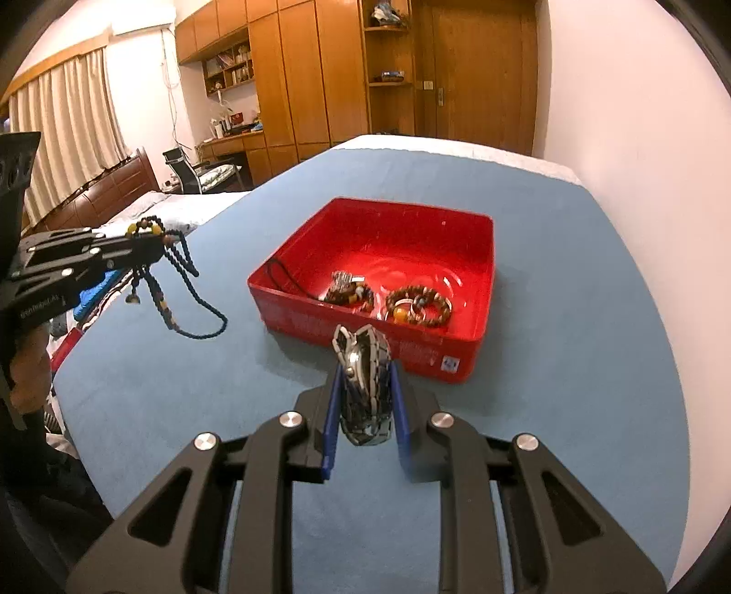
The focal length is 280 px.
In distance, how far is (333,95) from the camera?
179.2cm

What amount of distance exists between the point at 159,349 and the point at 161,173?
3229 mm

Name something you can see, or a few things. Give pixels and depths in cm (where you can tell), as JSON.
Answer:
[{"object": "corded pendant", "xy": [345, 289], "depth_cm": 34.4}, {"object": "metal watch", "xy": [364, 388], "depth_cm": 10.6}, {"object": "bead necklace", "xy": [178, 282]}, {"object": "blue desk", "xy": [183, 388], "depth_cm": 26.2}, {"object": "red tin", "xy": [457, 361], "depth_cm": 23.4}]

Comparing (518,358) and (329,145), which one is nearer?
(518,358)

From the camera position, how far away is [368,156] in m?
0.854

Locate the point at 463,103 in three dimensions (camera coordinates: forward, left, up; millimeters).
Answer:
(1933, -843, 1744)

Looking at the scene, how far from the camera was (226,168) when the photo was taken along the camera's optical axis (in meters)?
2.113

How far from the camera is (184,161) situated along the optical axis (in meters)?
1.715

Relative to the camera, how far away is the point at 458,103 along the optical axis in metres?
1.954

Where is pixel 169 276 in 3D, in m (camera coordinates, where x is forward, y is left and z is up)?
(0.433, 0.374, 0.044)

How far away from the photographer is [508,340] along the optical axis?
0.286 m

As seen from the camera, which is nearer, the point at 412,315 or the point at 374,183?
the point at 412,315

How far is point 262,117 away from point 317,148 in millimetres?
680

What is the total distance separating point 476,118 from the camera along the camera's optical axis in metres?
1.986

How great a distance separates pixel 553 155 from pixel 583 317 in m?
1.578

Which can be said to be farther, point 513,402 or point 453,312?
point 453,312

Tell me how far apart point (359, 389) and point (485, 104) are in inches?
105.51

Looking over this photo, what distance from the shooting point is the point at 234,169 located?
2.134m
